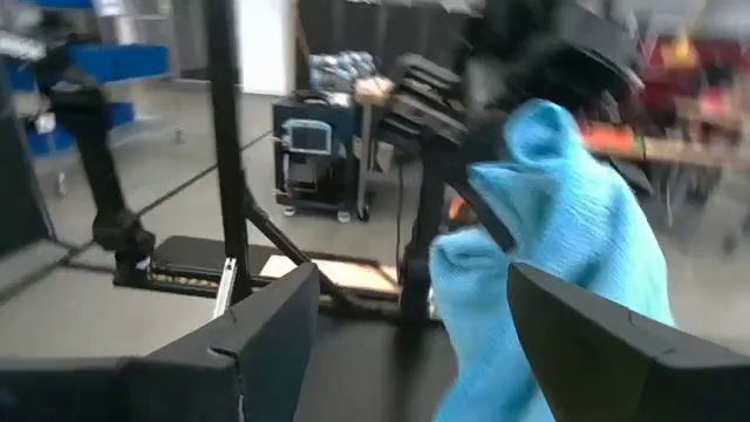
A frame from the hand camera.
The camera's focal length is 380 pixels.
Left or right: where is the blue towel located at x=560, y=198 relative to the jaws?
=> right
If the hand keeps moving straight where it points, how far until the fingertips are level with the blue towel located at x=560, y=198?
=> 87 millimetres
